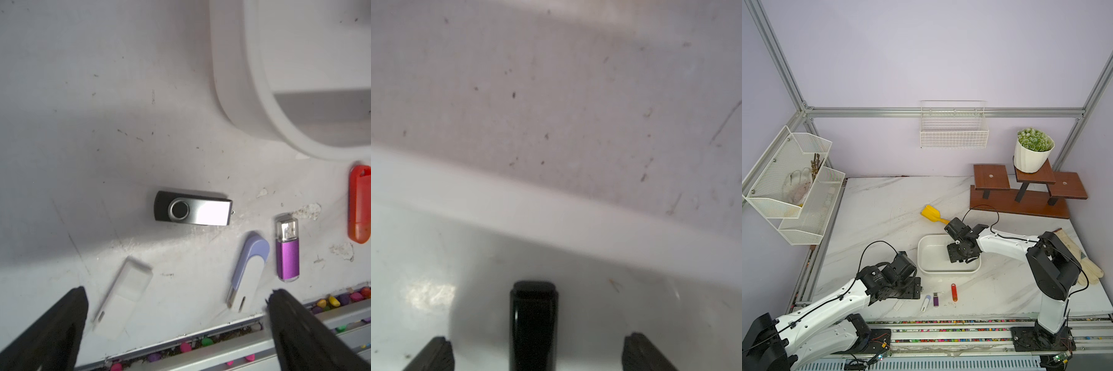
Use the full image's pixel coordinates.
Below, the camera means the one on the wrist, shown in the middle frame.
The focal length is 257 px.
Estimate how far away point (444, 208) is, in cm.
9.5
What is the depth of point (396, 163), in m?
0.09
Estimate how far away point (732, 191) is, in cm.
9.5
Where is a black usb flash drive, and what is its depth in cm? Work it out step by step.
Location: (531, 355)
Edges: (509, 357), (556, 358)
Span in pixels = √((556 − 509)² + (358 − 357)²) = 47 px
True span ≈ 1.7 cm
Depth = focal length × true span / span in pixels = 257 × 1.7 / 47 = 9.3 cm
